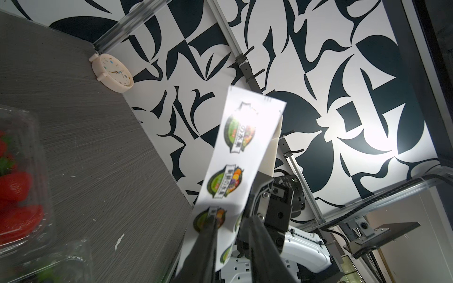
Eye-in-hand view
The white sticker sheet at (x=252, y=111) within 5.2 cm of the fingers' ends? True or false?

false

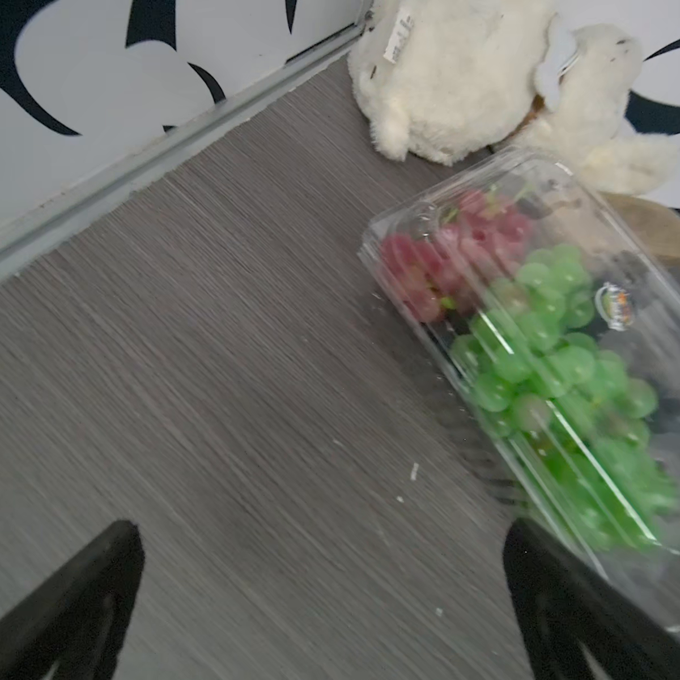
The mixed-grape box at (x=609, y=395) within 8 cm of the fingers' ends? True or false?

false

